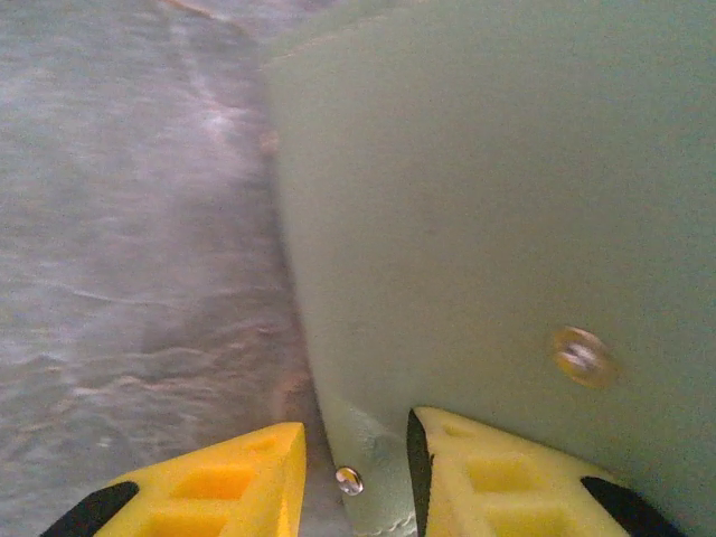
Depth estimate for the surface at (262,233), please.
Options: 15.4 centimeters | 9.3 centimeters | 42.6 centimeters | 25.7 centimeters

9.3 centimeters

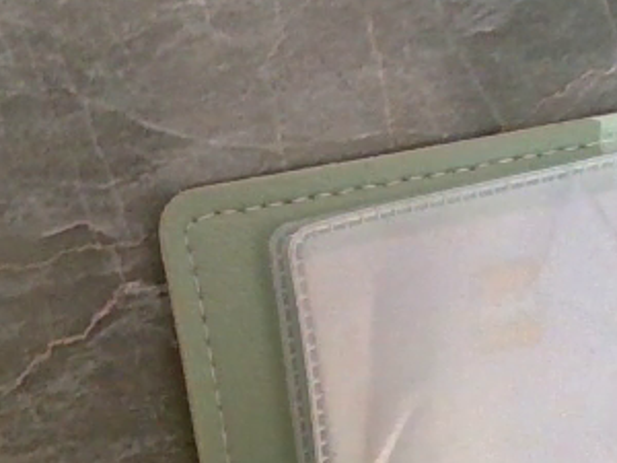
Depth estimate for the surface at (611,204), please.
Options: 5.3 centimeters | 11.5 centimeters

11.5 centimeters

